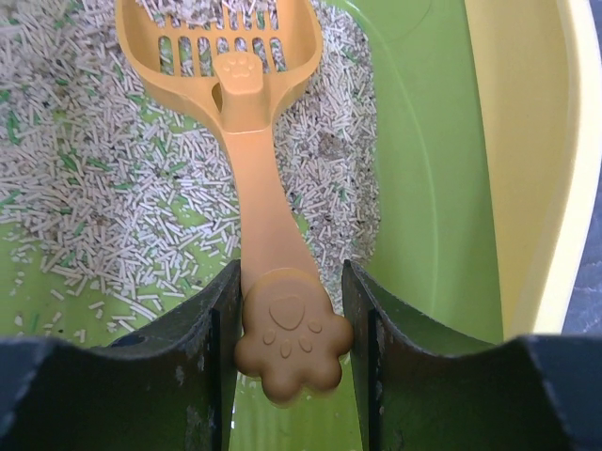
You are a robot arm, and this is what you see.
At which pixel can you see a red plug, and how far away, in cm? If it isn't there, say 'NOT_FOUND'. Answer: NOT_FOUND
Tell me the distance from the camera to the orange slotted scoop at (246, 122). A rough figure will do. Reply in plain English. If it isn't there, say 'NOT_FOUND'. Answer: From the look of it, the orange slotted scoop at (246, 122) is 16 centimeters from the camera.
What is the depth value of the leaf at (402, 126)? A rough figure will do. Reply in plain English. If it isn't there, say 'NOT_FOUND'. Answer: NOT_FOUND
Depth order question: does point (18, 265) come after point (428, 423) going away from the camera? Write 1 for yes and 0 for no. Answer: 1
